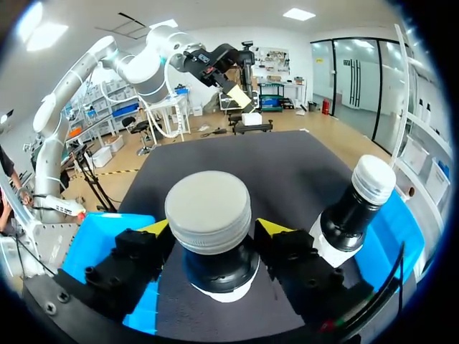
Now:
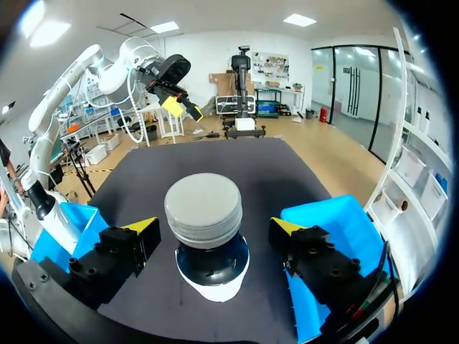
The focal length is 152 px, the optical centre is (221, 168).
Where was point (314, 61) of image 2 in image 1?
[313, 54]
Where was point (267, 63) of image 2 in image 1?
[268, 57]
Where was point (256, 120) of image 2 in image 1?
[262, 115]
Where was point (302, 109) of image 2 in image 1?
[304, 102]
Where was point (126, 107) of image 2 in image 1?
[154, 98]
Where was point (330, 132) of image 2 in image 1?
[334, 124]
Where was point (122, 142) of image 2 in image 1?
[126, 143]
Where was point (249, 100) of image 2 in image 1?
[253, 95]
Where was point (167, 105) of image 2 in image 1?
[232, 94]
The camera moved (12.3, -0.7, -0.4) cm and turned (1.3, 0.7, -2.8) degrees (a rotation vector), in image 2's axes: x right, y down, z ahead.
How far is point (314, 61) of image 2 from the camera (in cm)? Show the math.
Same point in image 1: (313, 54)
Lens distortion: too large to triangulate
Depth ≈ 306.2 cm
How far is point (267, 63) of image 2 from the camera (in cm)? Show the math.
Same point in image 1: (268, 57)
Lens distortion: too large to triangulate
Depth ≈ 332.1 cm
